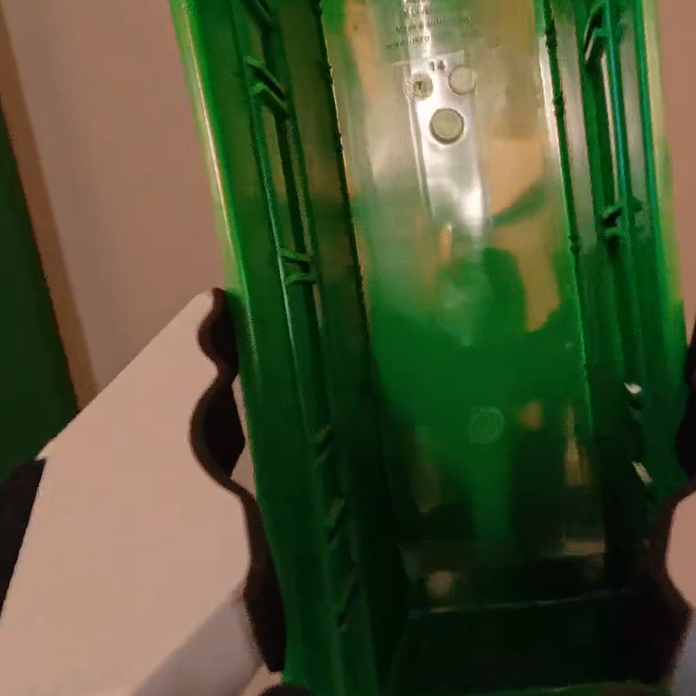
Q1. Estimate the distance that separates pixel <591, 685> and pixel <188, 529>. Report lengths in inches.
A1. Roughly 6.0 inches

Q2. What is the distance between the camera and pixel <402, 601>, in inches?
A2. Roughly 8.9 inches

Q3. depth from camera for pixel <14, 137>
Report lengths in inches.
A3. Roughly 10.5 inches

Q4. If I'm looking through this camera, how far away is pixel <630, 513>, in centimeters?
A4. Roughly 17.1 centimeters

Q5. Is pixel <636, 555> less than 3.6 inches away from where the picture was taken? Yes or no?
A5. No

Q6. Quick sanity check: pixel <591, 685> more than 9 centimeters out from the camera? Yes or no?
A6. Yes

